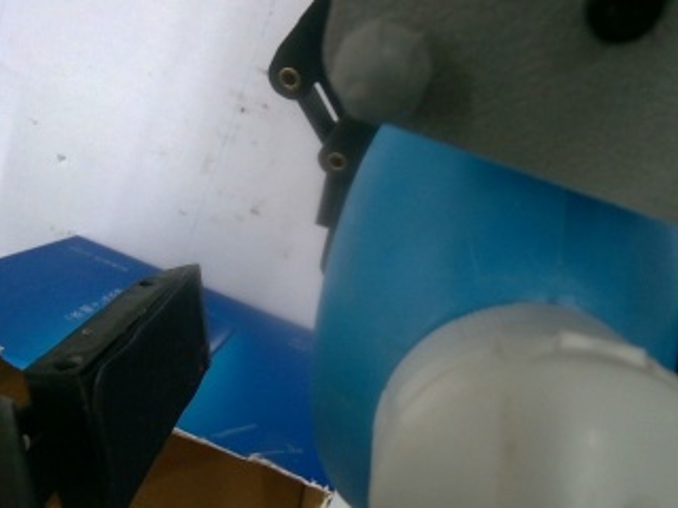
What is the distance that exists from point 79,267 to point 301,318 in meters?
0.168

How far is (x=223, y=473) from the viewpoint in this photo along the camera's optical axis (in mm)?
339

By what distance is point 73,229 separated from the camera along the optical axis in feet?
1.256

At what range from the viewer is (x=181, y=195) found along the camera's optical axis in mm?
368

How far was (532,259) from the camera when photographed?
65 millimetres

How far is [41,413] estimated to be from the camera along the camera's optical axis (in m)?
0.074

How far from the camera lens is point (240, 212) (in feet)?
1.205

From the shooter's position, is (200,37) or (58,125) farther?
(58,125)

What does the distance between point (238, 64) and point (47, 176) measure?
0.178m

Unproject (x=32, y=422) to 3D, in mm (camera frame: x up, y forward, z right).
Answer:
(-26, 74, -48)

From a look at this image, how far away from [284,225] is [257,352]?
0.102 m

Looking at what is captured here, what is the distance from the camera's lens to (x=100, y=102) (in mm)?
355

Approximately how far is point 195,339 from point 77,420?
3.9cm

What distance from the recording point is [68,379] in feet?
0.234

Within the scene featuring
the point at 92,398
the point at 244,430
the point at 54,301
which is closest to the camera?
the point at 92,398

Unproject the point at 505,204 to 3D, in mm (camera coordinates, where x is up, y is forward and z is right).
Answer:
(7, 66, 24)

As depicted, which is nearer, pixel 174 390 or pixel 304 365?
pixel 174 390
